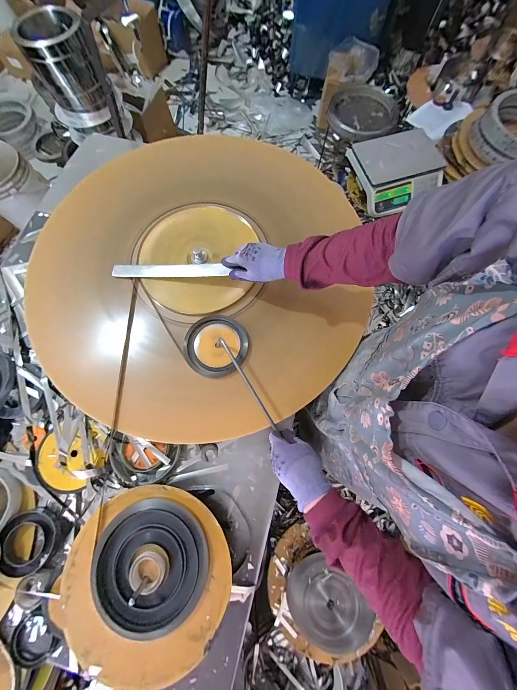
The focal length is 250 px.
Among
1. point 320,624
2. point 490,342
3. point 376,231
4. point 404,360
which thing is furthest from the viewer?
point 320,624

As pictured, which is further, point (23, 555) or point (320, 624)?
point (320, 624)

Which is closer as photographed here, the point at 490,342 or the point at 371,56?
the point at 490,342

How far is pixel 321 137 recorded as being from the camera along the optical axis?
1815 mm

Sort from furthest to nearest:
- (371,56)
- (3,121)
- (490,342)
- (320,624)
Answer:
1. (3,121)
2. (371,56)
3. (320,624)
4. (490,342)

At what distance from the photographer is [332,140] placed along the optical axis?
1.79 metres

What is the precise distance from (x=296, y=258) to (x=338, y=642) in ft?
3.15

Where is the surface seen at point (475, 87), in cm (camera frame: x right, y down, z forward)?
(113.9, -134.9, 129.5)

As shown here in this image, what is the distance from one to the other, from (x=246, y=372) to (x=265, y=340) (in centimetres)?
8.4

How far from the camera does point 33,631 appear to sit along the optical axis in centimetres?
46.2

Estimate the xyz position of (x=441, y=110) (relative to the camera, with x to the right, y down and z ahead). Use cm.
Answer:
(93.6, -120.0, 126.5)

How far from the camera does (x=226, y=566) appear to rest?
45.0cm

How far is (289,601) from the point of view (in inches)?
27.83

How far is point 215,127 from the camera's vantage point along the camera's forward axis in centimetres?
187.8

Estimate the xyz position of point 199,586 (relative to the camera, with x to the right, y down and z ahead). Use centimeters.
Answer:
(-10.4, 42.3, 43.3)

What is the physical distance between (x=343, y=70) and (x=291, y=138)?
451 millimetres

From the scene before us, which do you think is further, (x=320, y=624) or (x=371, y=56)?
(x=371, y=56)

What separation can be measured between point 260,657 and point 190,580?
660 millimetres

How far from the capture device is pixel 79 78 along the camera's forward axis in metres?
0.99

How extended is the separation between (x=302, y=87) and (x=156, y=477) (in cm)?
285.0

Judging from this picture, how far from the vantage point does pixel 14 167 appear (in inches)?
50.32

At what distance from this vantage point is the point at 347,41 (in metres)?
1.67

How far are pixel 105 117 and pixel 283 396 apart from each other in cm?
149.0
